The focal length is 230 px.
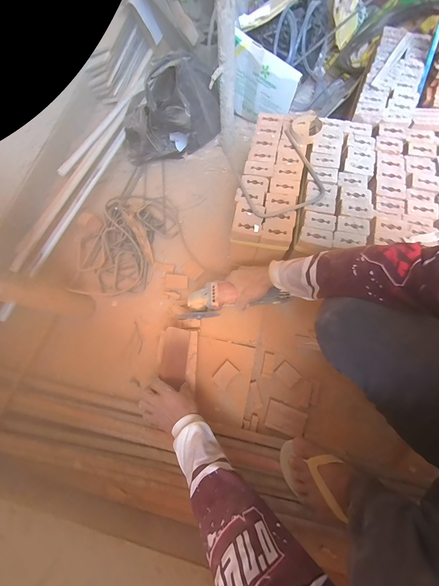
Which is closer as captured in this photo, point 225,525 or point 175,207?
point 225,525

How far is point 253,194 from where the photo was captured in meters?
0.504

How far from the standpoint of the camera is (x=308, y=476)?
0.474m

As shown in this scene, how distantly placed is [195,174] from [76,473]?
2.918ft

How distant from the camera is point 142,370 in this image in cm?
63.0

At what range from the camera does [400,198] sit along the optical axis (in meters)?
0.496

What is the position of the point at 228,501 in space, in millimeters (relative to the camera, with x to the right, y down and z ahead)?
(13, 299, 330)

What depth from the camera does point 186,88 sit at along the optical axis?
2.190ft

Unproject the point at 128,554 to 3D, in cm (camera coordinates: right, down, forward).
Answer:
(-16.1, 46.2, 40.6)

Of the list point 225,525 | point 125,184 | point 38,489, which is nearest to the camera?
point 225,525

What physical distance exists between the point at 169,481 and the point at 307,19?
130.1cm

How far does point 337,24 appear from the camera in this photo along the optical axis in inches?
32.93

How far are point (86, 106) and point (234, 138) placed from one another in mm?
562

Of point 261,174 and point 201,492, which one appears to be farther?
point 261,174

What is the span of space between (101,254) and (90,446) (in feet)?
1.653

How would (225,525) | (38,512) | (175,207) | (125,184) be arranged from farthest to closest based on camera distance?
(125,184), (175,207), (38,512), (225,525)

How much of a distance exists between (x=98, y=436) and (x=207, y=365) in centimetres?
30.3

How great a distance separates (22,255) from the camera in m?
0.722

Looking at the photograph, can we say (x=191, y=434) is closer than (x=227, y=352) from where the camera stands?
Yes

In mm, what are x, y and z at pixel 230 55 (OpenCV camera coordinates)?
(28, -605, 586)

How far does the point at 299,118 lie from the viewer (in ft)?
1.800

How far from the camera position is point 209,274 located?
70.2 cm

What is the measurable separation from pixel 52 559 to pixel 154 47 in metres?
1.440
